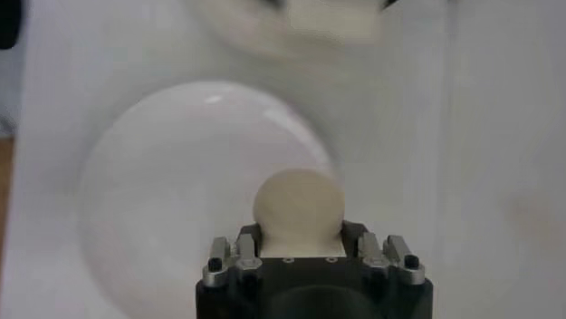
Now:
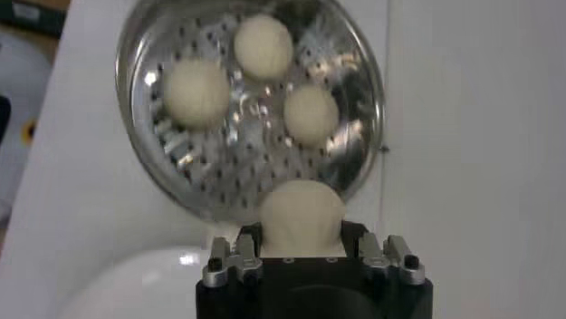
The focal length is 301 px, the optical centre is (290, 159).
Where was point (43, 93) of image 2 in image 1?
out of view
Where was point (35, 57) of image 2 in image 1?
out of view
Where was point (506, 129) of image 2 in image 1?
out of view
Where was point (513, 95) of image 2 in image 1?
out of view
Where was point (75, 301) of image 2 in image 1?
[112, 140]
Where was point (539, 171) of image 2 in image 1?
out of view
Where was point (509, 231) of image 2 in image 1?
out of view
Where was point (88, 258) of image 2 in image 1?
[120, 97]
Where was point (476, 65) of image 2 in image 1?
out of view
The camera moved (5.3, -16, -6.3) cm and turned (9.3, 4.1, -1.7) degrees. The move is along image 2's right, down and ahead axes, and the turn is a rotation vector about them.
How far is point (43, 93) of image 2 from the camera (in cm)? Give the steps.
In image 1: out of view, so can't triangulate
Depth ~ 84.6 cm
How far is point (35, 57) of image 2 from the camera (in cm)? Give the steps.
In image 1: out of view, so can't triangulate
Depth ~ 86.2 cm
